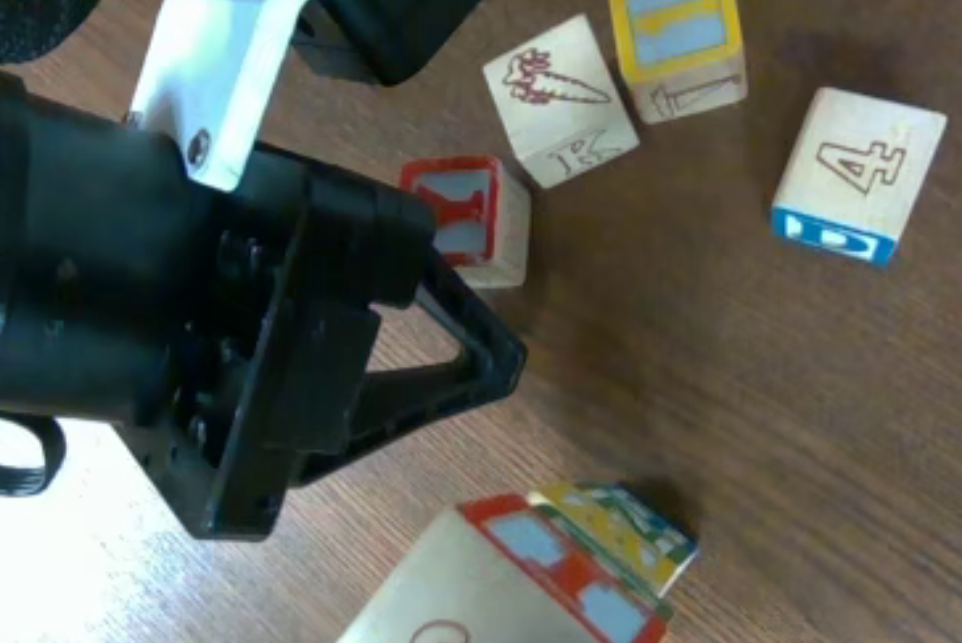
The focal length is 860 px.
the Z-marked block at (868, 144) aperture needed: 0.028 metres
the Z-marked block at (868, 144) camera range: 0.199 metres
